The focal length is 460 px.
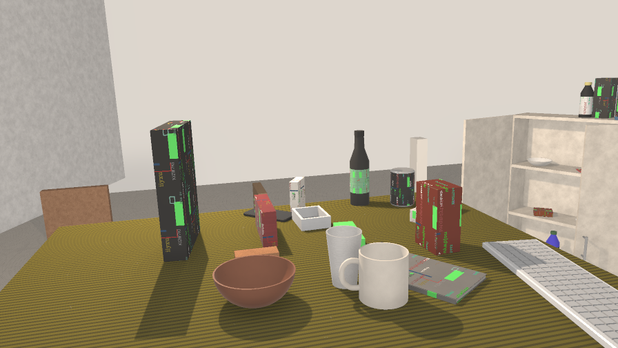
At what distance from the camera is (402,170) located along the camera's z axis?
4.623ft

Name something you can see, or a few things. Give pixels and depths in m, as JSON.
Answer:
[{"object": "tray", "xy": [311, 221], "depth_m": 1.226}, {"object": "bottle", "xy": [359, 172], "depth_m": 1.411}, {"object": "book", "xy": [441, 279], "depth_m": 0.896}, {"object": "box", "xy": [176, 188], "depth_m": 1.016}]

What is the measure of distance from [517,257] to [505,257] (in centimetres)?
2.3

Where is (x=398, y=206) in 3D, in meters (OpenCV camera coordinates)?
(0.274, 0.100, 1.414)

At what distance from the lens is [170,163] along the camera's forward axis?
1.00 m

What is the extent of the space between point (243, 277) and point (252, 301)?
12.3 centimetres

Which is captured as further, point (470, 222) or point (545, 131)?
point (545, 131)

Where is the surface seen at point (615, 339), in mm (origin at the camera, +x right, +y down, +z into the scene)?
(446, 240, 671)

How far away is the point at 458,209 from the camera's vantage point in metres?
1.03

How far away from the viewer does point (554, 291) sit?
0.82m

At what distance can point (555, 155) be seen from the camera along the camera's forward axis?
2.42 m

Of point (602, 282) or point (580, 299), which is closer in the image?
point (580, 299)

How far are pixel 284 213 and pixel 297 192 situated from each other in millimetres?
74

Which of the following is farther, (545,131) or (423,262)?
(545,131)

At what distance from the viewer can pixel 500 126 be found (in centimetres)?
237.0

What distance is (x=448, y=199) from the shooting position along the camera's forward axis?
1015mm

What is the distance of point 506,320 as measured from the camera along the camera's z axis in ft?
2.50

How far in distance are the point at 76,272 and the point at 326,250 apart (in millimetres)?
555
